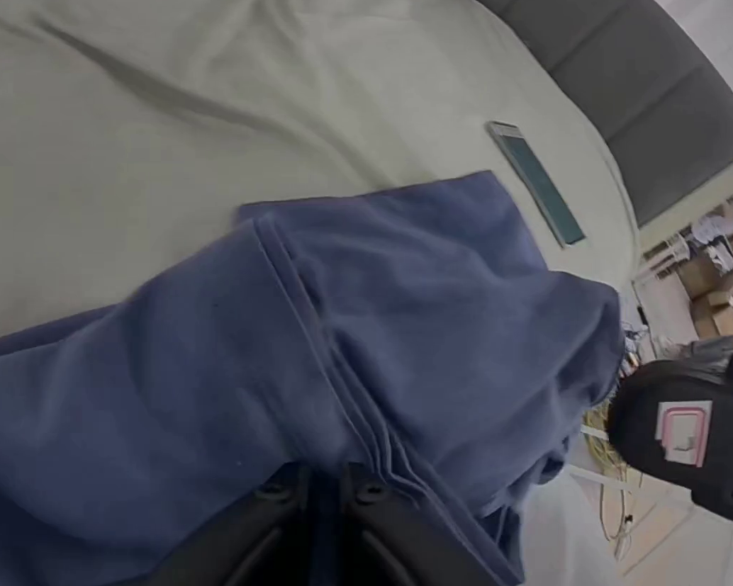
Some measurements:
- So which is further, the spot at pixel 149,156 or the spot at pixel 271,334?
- the spot at pixel 149,156
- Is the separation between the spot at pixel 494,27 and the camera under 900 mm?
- yes
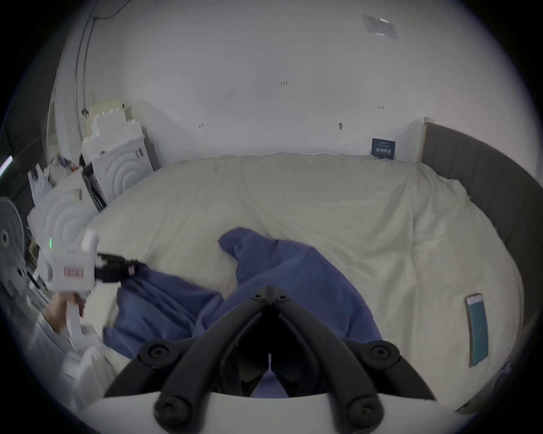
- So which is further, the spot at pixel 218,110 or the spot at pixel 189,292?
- the spot at pixel 218,110
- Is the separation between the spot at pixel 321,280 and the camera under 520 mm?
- yes
